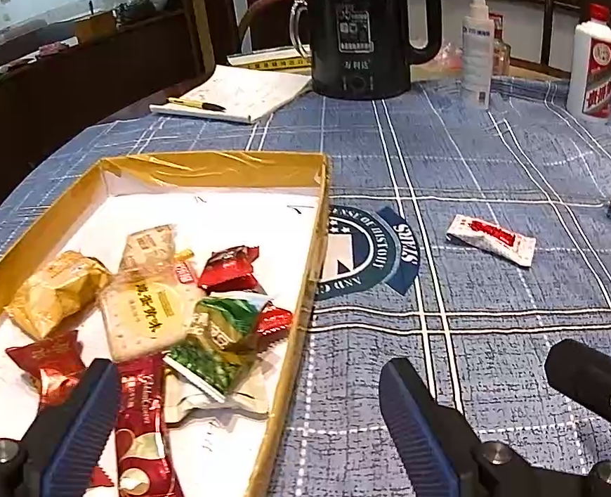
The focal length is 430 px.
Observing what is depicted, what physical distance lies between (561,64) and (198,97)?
131.7 centimetres

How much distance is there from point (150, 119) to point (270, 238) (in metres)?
0.369

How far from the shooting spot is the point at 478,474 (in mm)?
72

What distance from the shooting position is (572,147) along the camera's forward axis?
0.419 meters

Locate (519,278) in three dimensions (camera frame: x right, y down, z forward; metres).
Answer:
(0.156, 0.021, 0.286)

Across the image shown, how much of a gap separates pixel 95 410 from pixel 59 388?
5.34 inches

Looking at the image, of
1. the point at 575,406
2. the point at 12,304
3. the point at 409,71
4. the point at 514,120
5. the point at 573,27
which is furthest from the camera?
the point at 573,27

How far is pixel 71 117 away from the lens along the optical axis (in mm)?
1246

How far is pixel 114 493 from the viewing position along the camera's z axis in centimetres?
17.2

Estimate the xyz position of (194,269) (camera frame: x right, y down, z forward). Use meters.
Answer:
(-0.074, 0.014, 0.280)

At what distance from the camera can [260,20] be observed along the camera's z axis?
178.1 cm

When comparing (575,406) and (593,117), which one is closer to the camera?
(575,406)

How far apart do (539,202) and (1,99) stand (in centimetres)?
135.1

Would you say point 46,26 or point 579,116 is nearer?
point 579,116

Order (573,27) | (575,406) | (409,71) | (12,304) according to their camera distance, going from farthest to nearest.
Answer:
1. (573,27)
2. (409,71)
3. (12,304)
4. (575,406)

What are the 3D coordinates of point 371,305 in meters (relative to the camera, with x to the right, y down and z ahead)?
(0.042, 0.036, 0.273)

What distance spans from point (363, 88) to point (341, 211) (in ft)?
0.957

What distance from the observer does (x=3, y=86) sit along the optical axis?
995mm

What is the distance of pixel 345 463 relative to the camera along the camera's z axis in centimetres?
19.2

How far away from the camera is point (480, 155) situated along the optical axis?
44.1 centimetres

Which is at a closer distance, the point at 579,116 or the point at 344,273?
the point at 344,273

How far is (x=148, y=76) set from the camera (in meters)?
1.480

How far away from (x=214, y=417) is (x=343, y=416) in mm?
67
